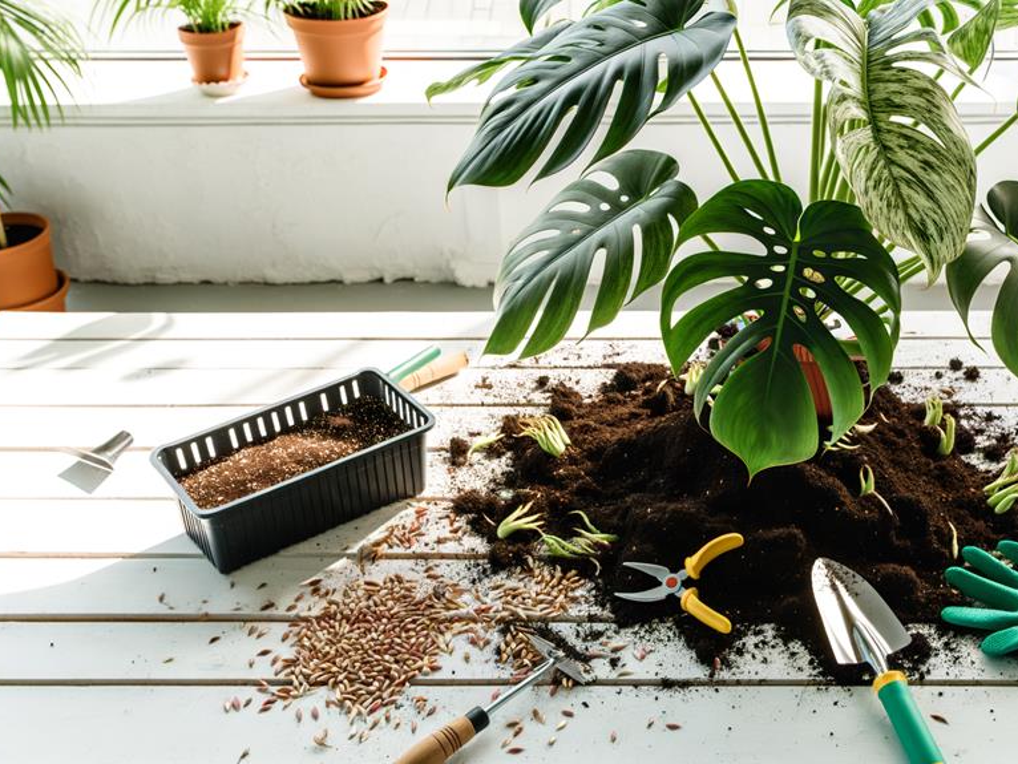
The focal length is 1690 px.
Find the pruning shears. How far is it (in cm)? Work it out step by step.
Pixel: (682, 575)
Edge pixels: (615, 595), (742, 544)
Size in the image = √((742 − 615)² + (595 − 544)²) = 137 px
Physical size ≈ 13.0 cm
Depth = focal length × physical size / size in the image = 1690 × 13.0 / 137 = 160.4 cm
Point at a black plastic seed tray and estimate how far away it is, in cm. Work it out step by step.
Pixel: (308, 489)
Edge pixels: (182, 516), (433, 423)
Size in the image = √((433 − 182)² + (516 − 423)²) = 268 px
Physical size ≈ 26.6 cm
Depth = focal length × physical size / size in the image = 1690 × 26.6 / 268 = 167.7 cm
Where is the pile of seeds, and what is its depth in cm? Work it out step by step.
Pixel: (408, 630)
Edge pixels: (226, 703), (582, 579)
Size in the image = √((582 − 226)² + (703 − 579)²) = 377 px
Physical size ≈ 35.0 cm
Depth = focal length × physical size / size in the image = 1690 × 35.0 / 377 = 156.9 cm
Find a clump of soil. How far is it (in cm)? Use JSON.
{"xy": [771, 513], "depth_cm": 165.9}
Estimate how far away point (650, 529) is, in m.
1.635
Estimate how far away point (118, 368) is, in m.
1.923
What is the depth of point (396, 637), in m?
1.559
